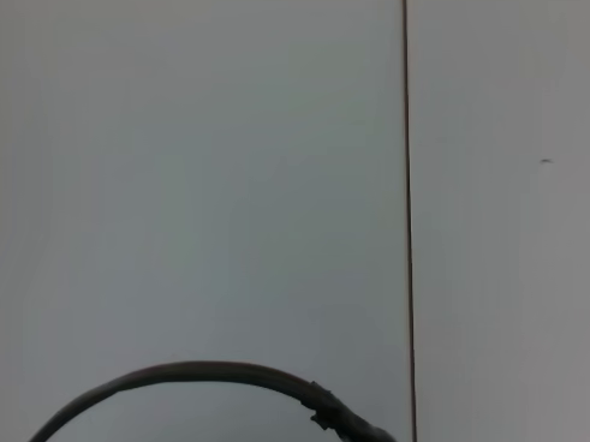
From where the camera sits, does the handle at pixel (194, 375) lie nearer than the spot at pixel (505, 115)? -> No.
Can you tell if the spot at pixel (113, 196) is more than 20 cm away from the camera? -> Yes.
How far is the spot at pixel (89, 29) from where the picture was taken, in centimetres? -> 44.9
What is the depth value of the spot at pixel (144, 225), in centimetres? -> 45.0
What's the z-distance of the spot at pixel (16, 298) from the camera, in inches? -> 19.0
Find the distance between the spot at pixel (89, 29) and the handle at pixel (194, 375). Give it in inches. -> 8.7
